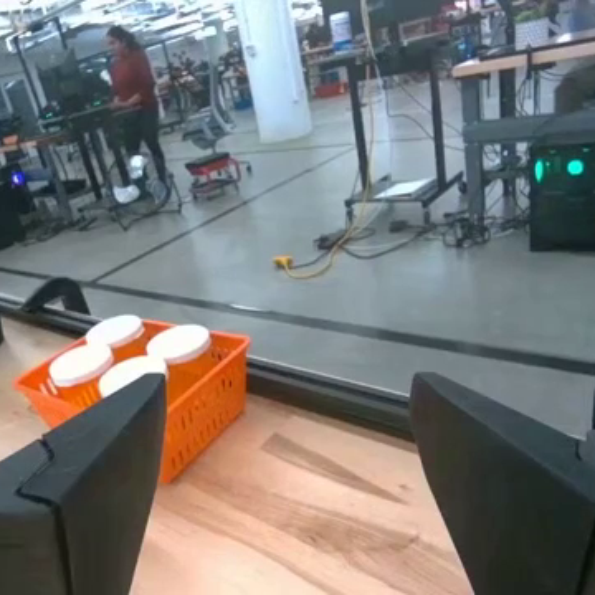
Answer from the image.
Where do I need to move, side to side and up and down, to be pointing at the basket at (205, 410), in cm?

left 3.2, down 13.6

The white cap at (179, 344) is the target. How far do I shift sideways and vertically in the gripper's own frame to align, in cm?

left 5.2, down 10.5

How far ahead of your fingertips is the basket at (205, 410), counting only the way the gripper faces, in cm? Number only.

21.1

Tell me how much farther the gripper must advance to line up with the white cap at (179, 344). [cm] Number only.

24.6

